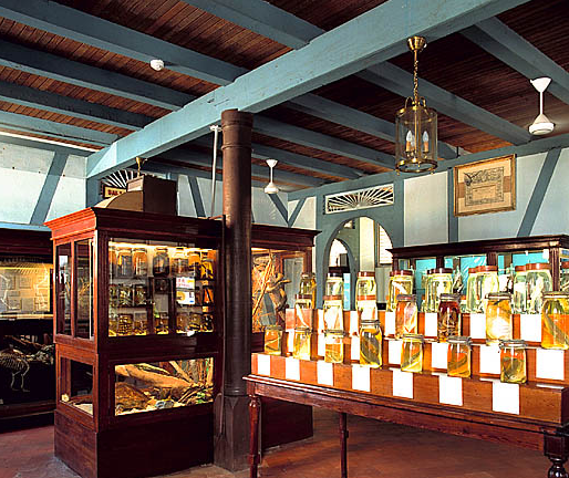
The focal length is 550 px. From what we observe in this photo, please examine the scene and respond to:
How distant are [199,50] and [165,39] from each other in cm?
29

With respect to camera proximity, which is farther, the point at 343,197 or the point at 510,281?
the point at 343,197

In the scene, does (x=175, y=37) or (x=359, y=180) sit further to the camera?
(x=359, y=180)

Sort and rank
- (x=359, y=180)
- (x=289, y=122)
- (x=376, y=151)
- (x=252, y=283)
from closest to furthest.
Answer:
(x=252, y=283)
(x=289, y=122)
(x=376, y=151)
(x=359, y=180)

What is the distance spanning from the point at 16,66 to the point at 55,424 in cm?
285

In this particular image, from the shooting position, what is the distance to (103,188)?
25.5 ft

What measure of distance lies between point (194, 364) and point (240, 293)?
674 mm

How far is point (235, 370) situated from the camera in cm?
438

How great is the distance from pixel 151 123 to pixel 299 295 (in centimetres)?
331

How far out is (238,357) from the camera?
4404mm

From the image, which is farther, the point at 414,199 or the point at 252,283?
the point at 414,199

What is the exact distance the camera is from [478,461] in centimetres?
433

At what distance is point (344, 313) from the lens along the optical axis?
306 centimetres

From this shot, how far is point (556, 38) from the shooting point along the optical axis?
418cm

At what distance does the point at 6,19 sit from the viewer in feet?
12.7

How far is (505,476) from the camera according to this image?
3980 mm

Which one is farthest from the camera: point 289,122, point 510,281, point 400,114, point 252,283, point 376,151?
point 376,151

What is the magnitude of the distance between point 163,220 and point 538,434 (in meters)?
3.02

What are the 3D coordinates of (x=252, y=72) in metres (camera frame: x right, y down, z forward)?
(-0.25, -1.33, 4.45)

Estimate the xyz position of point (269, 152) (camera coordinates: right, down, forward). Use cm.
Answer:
(-19, -115, 734)

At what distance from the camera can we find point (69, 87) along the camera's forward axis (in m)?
5.19

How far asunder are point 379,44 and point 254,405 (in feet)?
7.62

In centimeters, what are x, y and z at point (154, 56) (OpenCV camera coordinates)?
(-94, -132, 408)
